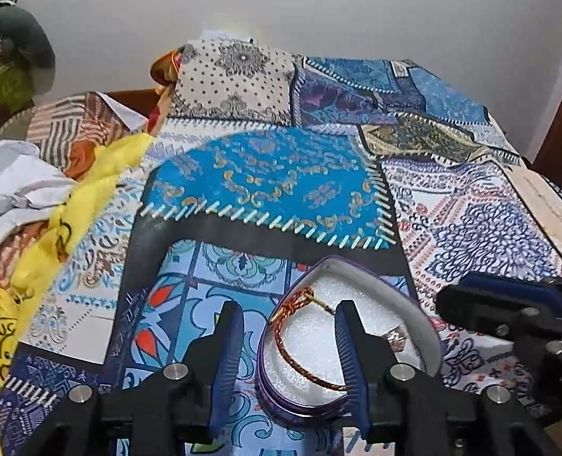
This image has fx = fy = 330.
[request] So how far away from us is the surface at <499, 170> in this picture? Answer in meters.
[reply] 0.324 m
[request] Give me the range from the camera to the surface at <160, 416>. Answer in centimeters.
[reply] 6.1 cm
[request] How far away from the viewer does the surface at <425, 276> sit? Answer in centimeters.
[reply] 23.9 cm
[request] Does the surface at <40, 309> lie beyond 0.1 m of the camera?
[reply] Yes
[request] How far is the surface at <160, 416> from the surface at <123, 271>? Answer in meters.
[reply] 0.186 m
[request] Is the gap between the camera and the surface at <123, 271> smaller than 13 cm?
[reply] No
